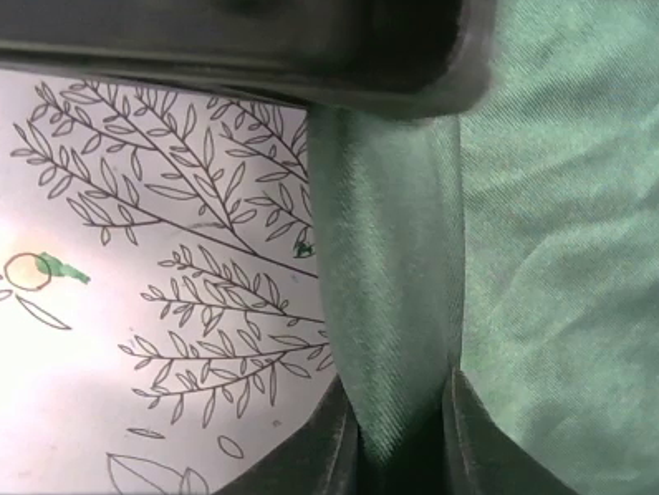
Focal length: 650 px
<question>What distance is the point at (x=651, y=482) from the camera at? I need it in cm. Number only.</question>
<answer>16.4</answer>
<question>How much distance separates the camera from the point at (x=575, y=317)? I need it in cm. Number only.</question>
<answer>15.5</answer>
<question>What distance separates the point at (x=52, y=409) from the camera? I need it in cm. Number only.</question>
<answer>14.6</answer>
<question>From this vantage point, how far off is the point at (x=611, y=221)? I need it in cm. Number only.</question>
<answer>15.1</answer>
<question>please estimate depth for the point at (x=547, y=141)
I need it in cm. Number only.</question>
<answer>14.5</answer>
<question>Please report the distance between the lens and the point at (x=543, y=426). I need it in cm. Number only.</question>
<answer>15.9</answer>
